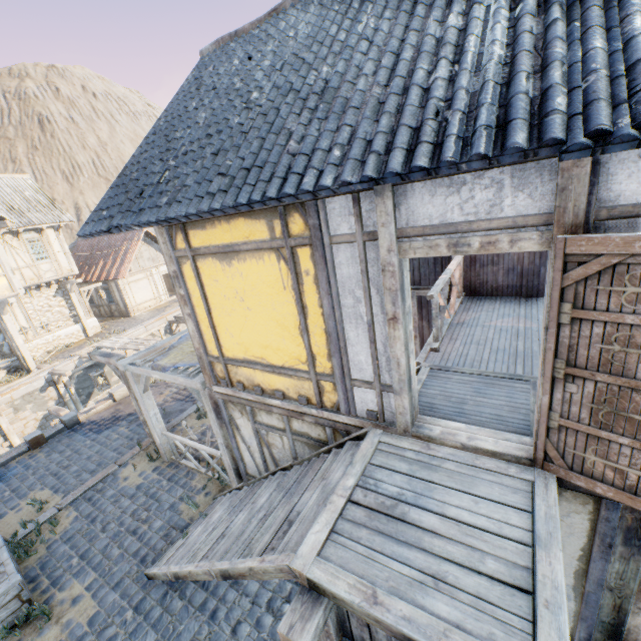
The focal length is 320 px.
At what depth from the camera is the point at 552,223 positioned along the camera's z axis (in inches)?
94.5

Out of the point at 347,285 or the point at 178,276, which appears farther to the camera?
the point at 178,276

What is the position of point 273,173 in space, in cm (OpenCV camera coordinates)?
(-45, -140, 307)

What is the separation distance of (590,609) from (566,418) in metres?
2.54

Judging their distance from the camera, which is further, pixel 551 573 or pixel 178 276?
pixel 178 276

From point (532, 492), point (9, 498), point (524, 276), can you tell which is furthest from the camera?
point (9, 498)

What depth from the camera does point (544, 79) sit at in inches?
79.6

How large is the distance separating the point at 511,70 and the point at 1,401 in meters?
20.2

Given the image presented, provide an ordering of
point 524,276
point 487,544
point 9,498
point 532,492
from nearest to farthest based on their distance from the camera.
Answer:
point 487,544
point 532,492
point 524,276
point 9,498

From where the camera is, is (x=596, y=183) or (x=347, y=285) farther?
(x=347, y=285)

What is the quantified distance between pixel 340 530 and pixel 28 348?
22.5m

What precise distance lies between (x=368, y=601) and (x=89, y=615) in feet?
19.5

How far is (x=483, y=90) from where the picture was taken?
7.19 feet

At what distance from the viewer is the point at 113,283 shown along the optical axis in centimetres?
2323

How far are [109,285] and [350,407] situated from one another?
2522 cm

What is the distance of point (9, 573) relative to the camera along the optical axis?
546 cm

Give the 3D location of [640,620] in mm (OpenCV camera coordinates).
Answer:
(3292, 3086, 3297)

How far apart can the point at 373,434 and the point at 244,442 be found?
9.59 feet

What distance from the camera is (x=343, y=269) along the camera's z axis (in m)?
3.49

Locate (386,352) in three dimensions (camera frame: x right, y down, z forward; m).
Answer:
(0.74, 0.36, 3.62)

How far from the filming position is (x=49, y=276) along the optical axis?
1870 centimetres

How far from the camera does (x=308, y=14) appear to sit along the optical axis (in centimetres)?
468

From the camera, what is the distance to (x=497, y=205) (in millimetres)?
2559
